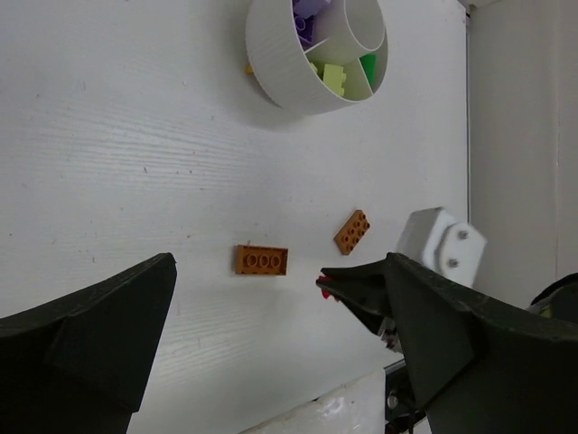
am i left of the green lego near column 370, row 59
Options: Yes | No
Yes

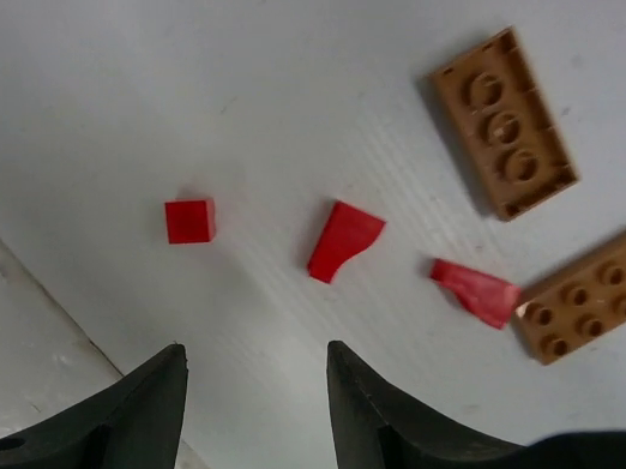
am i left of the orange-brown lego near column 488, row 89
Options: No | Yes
Yes

